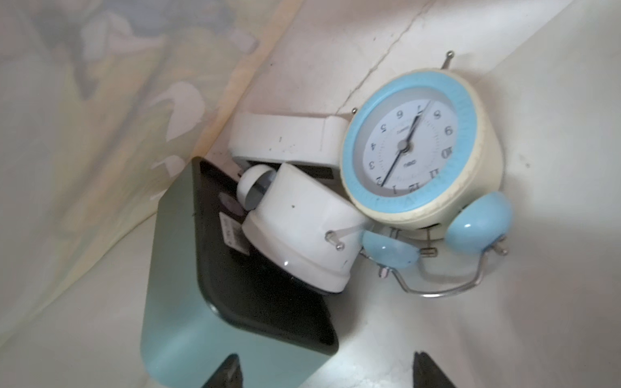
Question: The surface at x=296, y=148 and the surface at x=305, y=207: which of them is farther from the lens?
Answer: the surface at x=296, y=148

Question: What's the depth of the surface at x=292, y=168 in this frame?
Answer: 178 millimeters

Question: Find the depth of the surface at x=454, y=193.
Answer: 119 millimeters

Question: does the surface at x=424, y=134 exceed 91 millimeters in distance from the camera
Write 1 for yes and 0 for no.
Answer: 1

Question: What's the depth to the surface at x=511, y=161?
Answer: 135 millimeters

Question: How far into the scene is the surface at x=440, y=104, counting from the camera?
Answer: 136 millimeters

